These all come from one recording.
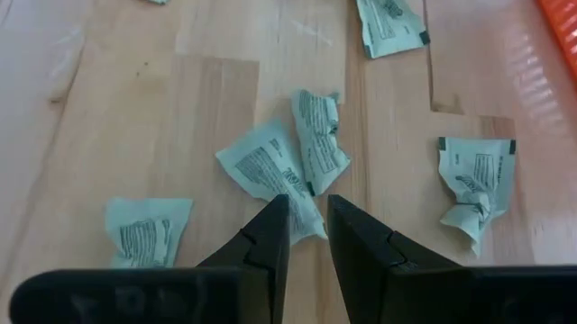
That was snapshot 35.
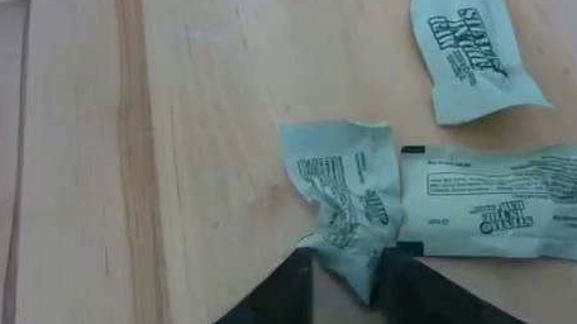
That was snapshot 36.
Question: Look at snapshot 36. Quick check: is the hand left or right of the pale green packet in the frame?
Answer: Left

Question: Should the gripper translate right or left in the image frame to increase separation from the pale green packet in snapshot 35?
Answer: Left

